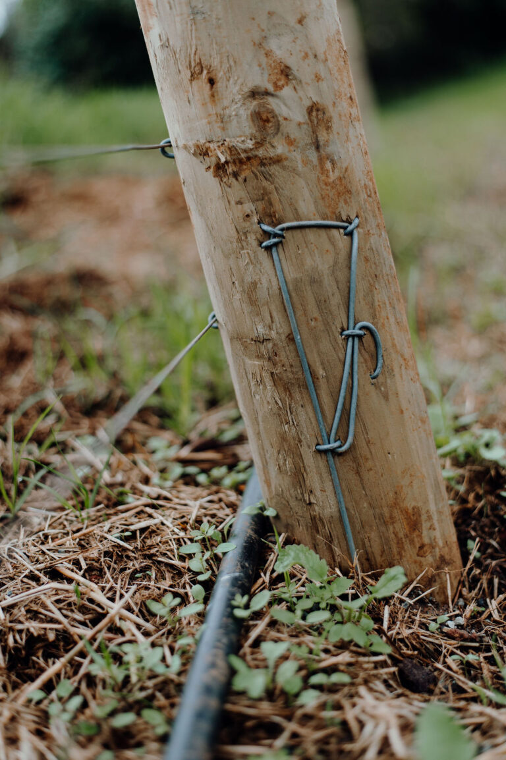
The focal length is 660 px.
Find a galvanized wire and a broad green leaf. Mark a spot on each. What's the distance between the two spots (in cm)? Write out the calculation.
Galvanized wire: at (348, 358), depth ≈ 42.7 cm
Broad green leaf: at (302, 560), depth ≈ 43.7 cm
Difference in the image plane ≈ 13.8 cm
Depth difference = 43.7 - 42.7 = 1.0 cm
Distance = sqrt(difference in the image plane^2 + depth difference^2) = sqrt(13.8^2 + 1.0^2) = 13.8 cm
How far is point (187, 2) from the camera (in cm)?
37.7
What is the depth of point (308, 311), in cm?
42.3
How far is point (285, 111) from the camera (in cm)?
39.0
